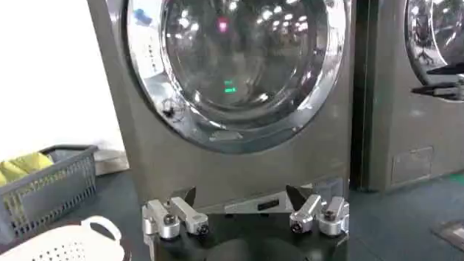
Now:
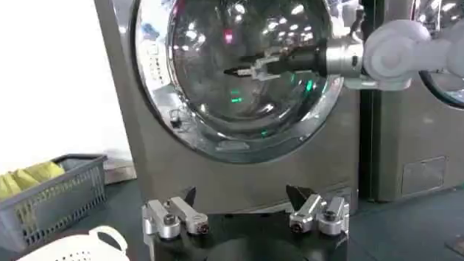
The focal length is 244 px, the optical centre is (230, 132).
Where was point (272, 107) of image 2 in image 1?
[266, 97]
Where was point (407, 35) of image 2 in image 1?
moved
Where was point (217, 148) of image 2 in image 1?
[211, 138]
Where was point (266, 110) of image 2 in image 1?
[260, 101]
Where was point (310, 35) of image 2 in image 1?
[305, 25]
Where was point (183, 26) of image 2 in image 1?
[176, 13]
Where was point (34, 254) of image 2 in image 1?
[24, 245]
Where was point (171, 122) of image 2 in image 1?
[165, 112]
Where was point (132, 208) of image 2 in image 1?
[125, 199]
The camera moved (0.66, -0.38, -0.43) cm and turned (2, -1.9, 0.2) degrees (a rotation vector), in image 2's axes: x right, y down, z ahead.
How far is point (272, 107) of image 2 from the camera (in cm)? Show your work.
Match in image 1: (266, 97)
Lens distortion: small
With the camera's turn undone = (266, 97) rotated by (-2, 1.9, -0.2) degrees = (274, 105)
Shift in x = 274 - 272 = 2 px, too small to triangulate
Depth ≈ 67.7 cm
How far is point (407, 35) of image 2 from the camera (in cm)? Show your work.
Match in image 1: it moved, so can't triangulate
Depth ≈ 34.5 cm
